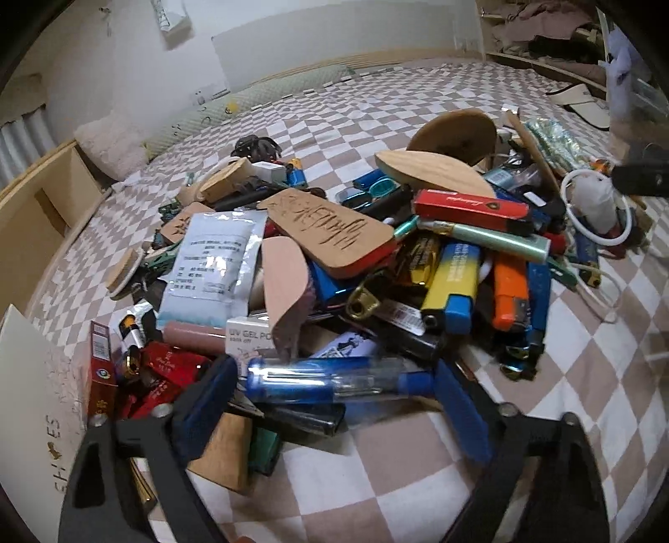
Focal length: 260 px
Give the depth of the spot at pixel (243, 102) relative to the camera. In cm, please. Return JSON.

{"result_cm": 74.9}

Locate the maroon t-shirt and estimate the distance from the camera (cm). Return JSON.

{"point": null, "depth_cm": null}

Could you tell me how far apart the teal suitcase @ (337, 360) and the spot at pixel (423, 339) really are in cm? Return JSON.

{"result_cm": null}

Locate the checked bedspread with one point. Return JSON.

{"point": [418, 480]}

